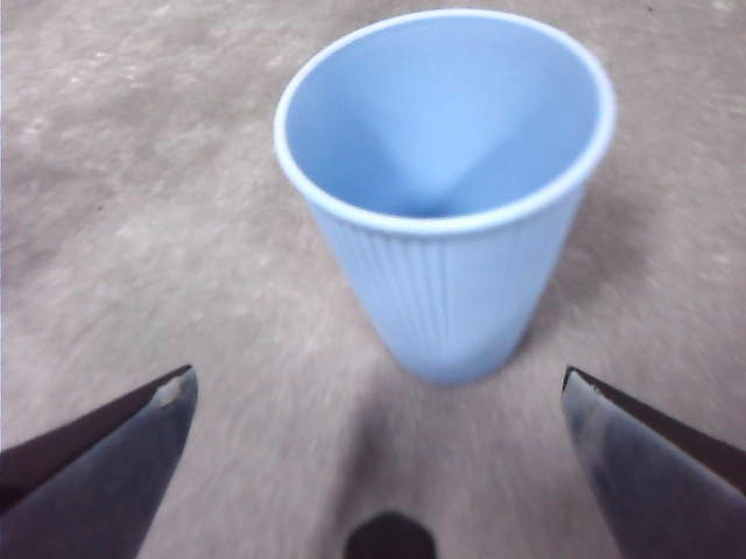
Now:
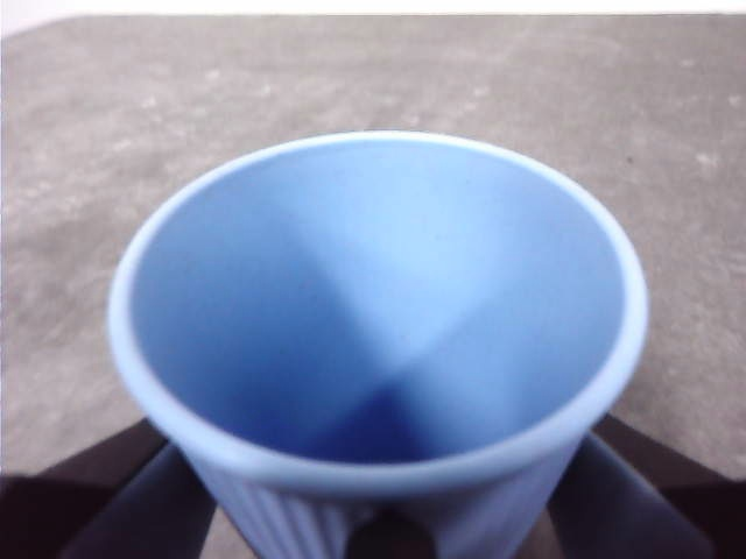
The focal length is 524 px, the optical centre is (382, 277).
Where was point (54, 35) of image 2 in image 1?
out of view
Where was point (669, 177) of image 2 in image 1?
[686, 26]
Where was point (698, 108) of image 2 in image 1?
out of view
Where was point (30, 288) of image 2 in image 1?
[124, 151]
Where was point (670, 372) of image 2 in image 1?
[668, 197]
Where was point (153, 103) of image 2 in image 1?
out of view
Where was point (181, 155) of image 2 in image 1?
[222, 19]
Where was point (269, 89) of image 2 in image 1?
out of view
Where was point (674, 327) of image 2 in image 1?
[675, 162]
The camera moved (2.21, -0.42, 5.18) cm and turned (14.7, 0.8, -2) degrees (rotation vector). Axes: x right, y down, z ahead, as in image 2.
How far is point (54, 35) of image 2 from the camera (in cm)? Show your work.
Match in image 1: out of view, so can't triangulate
Depth ≈ 69.6 cm
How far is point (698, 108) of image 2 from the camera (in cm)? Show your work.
Match in image 1: out of view, so can't triangulate
Depth ≈ 33.5 cm
